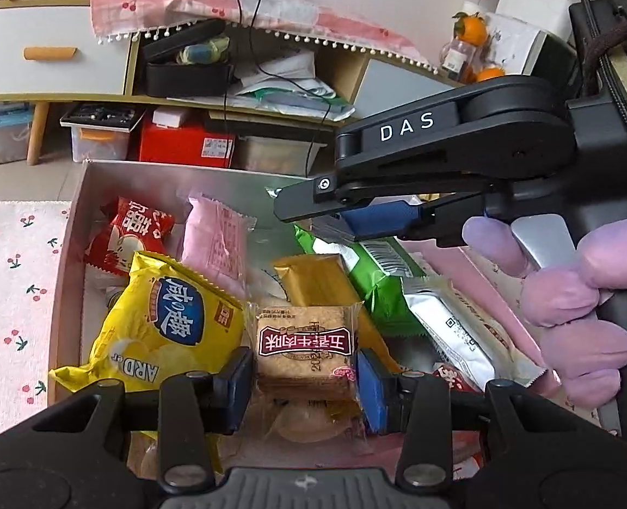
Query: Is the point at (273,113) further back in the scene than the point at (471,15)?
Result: No
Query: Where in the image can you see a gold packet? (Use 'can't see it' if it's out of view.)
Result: (316,277)
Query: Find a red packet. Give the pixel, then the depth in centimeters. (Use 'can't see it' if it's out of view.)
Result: (128,231), 19.4 centimeters
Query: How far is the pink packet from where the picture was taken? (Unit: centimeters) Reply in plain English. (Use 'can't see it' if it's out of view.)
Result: 20.6 centimeters, roughly.
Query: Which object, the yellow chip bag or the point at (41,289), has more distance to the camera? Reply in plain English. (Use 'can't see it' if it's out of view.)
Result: It's the point at (41,289).
